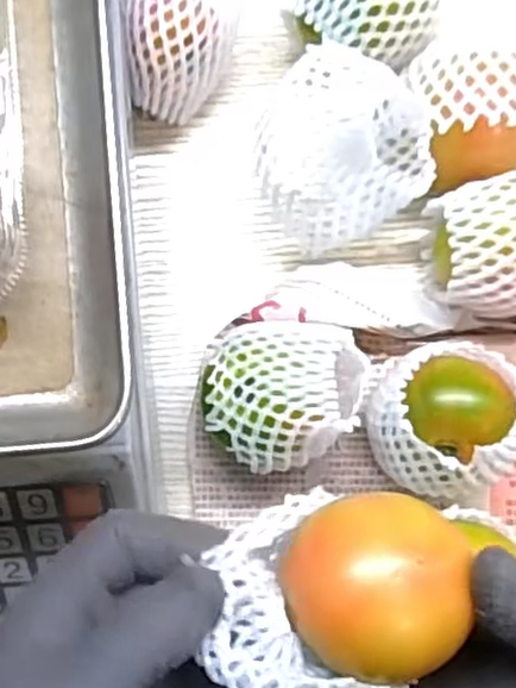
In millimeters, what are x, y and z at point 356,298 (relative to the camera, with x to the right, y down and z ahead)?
(41, -18, 362)

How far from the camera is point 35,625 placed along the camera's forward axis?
22.5 cm

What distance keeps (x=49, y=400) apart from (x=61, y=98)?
4.08 inches

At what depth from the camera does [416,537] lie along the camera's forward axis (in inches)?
9.39

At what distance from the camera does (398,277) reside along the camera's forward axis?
0.38m

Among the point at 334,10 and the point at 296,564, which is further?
the point at 334,10

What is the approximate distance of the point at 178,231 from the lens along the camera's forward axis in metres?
0.40

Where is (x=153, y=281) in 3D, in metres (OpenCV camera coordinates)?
(-0.051, -0.029, 0.387)

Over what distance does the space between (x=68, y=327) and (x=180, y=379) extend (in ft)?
0.40

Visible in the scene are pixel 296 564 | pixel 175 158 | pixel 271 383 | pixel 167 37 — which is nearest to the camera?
pixel 296 564

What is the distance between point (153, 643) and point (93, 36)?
0.19 metres

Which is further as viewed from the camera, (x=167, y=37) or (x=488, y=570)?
(x=167, y=37)

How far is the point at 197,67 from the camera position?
367 millimetres

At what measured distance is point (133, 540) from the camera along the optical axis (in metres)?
0.25

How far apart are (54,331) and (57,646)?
10.6 cm

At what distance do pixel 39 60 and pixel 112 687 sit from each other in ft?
0.69

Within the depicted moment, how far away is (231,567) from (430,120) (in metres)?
0.20

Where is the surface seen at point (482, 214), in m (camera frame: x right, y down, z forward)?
(0.086, -0.048, 0.336)

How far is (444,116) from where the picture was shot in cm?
34.9

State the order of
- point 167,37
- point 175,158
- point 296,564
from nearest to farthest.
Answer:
1. point 296,564
2. point 167,37
3. point 175,158

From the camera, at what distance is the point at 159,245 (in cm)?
39.3

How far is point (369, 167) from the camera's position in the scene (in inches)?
13.43
